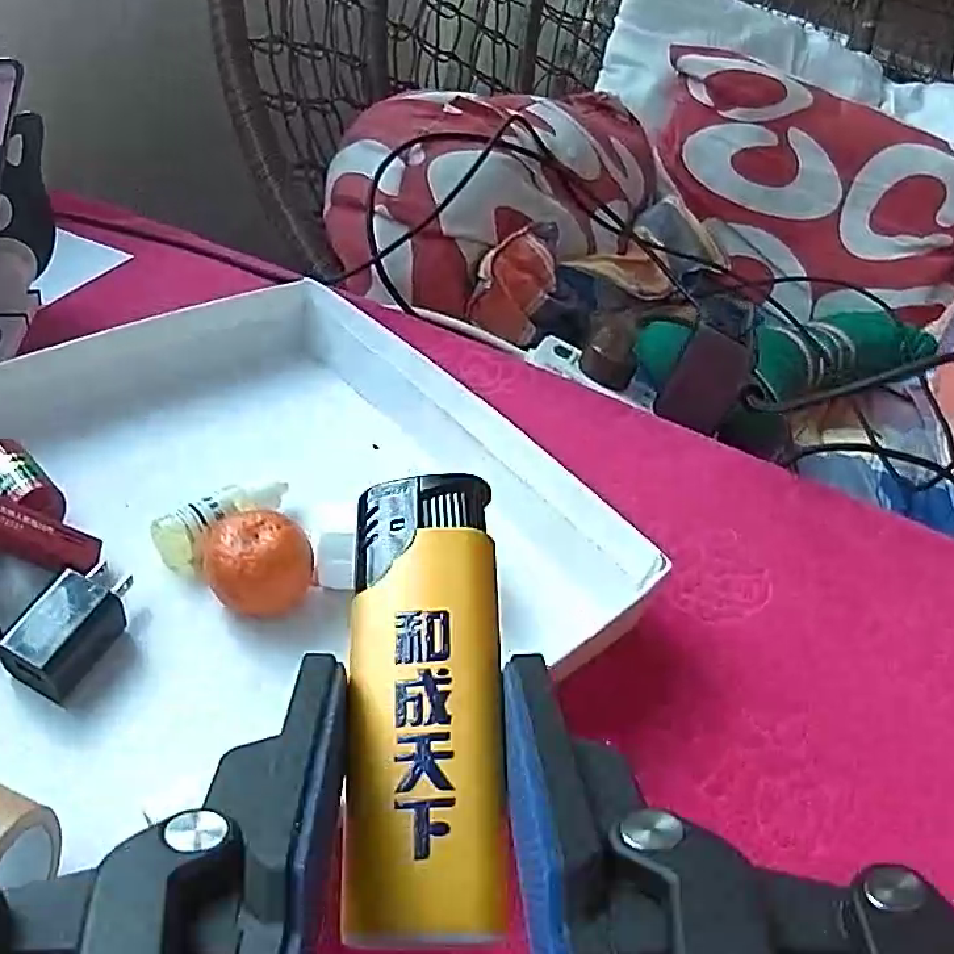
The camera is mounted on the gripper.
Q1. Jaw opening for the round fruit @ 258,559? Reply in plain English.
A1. The estimated width of the round fruit @ 258,559 is 4.1 centimeters.

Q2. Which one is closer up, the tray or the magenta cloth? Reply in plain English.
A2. Weighing the tray against the magenta cloth for camera distance, the nearer is the magenta cloth.

